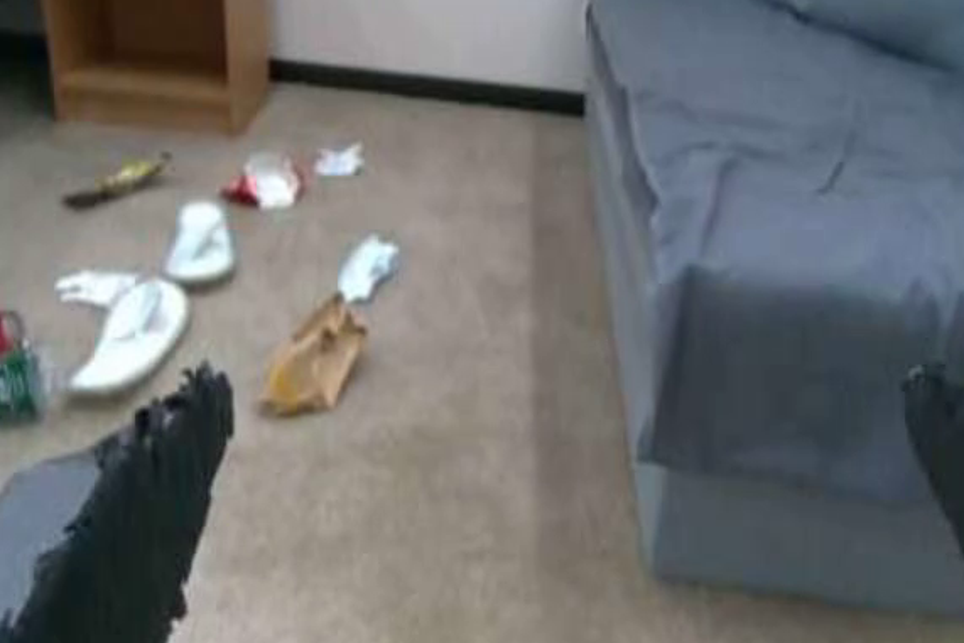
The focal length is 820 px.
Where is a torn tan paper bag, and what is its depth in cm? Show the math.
Position in the image: (311, 368)
Edges: (284, 344), (348, 375)
Size in the image = √((348 - 284)² + (375 - 344)²) = 71 px
Real size ≈ 9.3 cm
Depth = focal length · real size / size in the image = 820 · 9.3 / 71 = 107.4 cm
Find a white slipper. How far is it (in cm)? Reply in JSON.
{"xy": [147, 318], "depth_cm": 115.3}
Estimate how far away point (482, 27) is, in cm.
210.2
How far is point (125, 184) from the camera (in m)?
1.528
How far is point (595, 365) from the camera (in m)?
1.226
